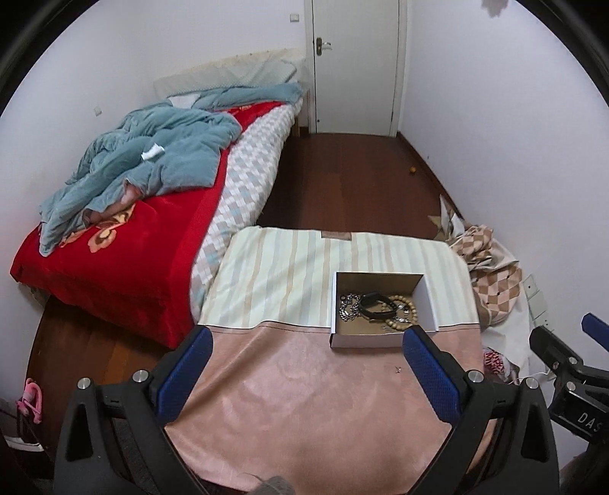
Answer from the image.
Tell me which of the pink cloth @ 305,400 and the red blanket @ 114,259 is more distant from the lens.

the red blanket

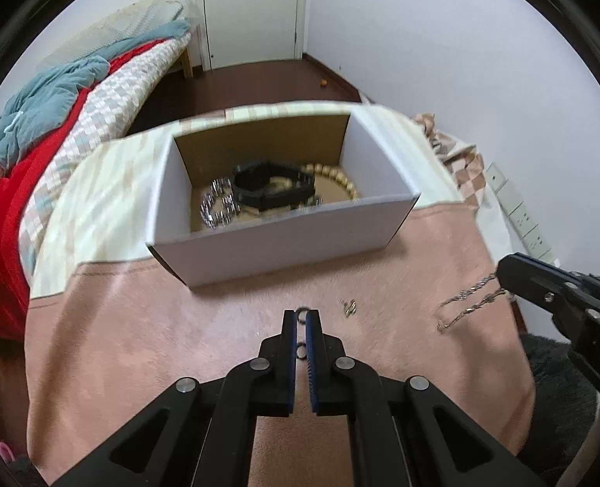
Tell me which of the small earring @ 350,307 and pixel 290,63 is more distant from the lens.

pixel 290,63

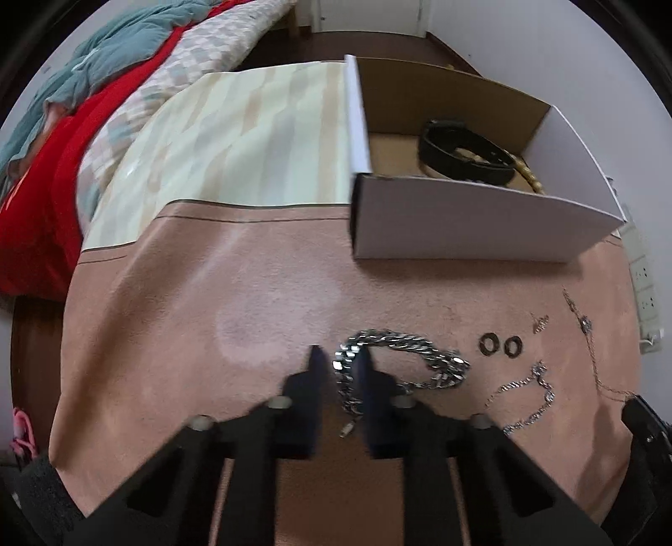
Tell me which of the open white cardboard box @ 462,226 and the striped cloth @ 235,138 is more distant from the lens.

the striped cloth

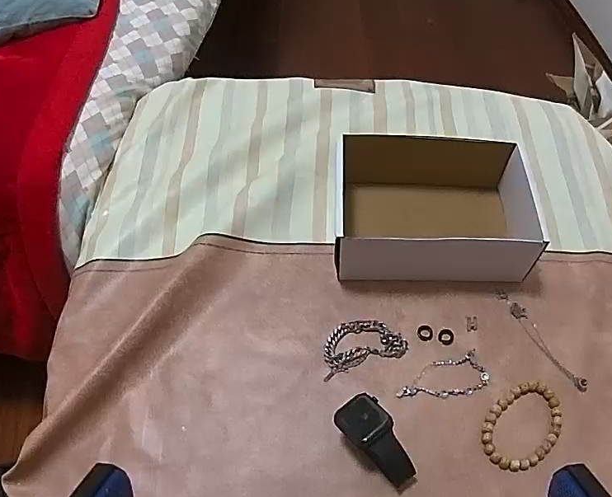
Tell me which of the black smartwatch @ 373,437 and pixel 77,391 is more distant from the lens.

pixel 77,391

